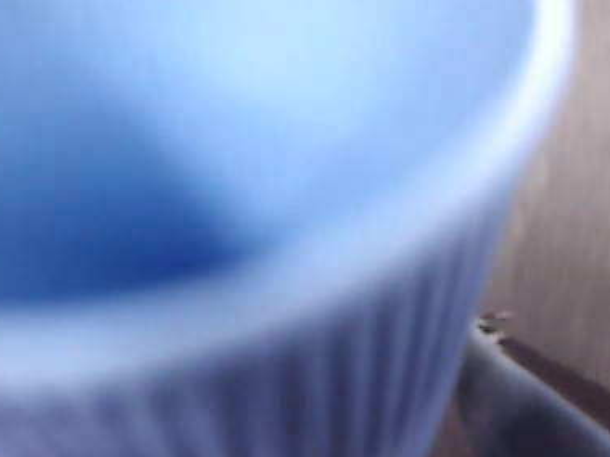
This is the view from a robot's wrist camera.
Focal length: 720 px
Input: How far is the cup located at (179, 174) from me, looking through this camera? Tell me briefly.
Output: Depth: 0.135 m.
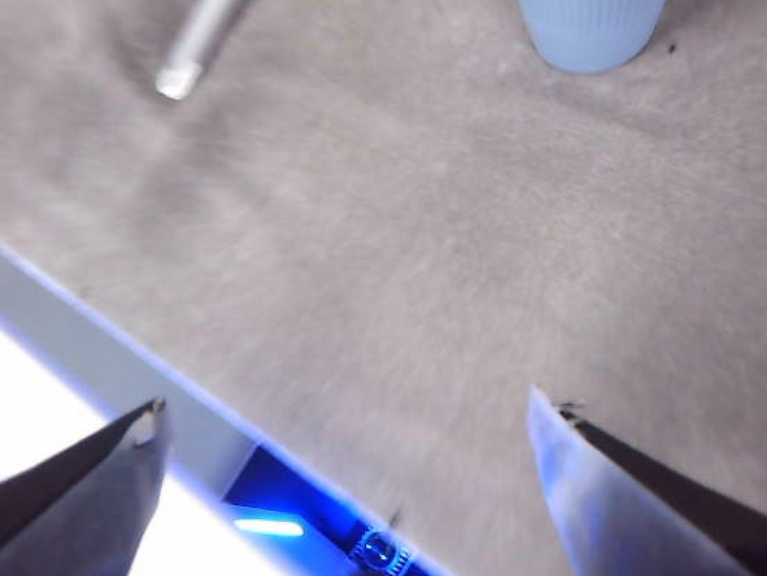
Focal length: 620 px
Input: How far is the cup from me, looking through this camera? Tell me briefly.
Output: Depth: 0.244 m.
